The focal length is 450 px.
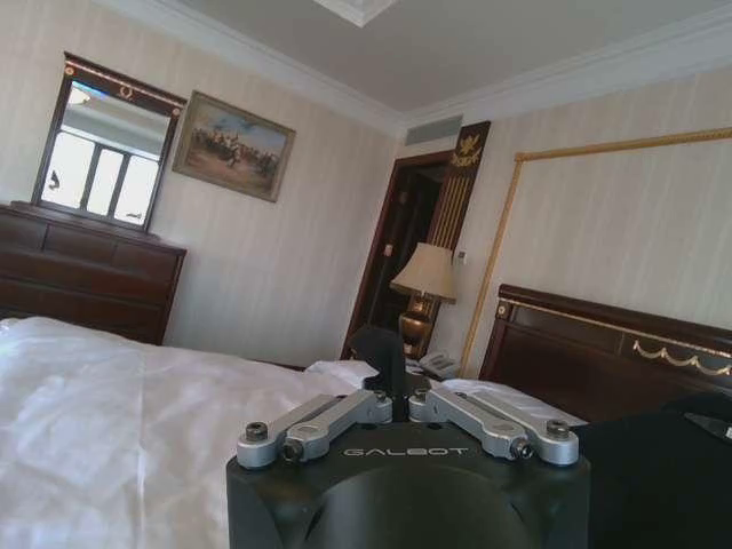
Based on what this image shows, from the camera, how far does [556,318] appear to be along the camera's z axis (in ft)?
7.389

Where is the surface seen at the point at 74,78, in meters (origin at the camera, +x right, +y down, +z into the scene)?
(-1.889, -1.304, 2.869)

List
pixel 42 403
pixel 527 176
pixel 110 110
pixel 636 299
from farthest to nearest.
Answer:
pixel 110 110, pixel 527 176, pixel 636 299, pixel 42 403

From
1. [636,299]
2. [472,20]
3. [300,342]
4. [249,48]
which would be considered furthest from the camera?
[300,342]

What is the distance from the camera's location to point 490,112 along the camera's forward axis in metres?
3.087

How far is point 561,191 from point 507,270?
519 millimetres

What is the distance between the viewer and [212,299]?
11.571ft

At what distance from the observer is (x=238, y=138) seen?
3439 millimetres

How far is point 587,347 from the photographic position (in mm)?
2085

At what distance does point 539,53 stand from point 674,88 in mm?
759

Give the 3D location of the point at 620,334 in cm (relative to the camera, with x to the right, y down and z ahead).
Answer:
(109.8, 23.3, 196.3)

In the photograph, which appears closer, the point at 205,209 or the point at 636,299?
the point at 636,299

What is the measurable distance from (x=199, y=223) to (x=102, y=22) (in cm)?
143.3

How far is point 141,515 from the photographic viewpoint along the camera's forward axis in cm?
64.3

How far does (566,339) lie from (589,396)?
286 mm

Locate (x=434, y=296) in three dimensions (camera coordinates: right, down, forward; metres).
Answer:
(0.402, 0.096, 2.797)

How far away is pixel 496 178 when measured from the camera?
2880mm

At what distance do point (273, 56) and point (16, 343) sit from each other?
9.619 ft

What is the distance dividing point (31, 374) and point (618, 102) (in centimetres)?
263.2

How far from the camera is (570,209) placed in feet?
7.711

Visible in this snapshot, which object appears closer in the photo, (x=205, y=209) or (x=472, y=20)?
(x=472, y=20)

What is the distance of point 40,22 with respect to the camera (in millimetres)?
2801

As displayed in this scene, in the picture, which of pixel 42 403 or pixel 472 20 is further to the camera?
pixel 472 20
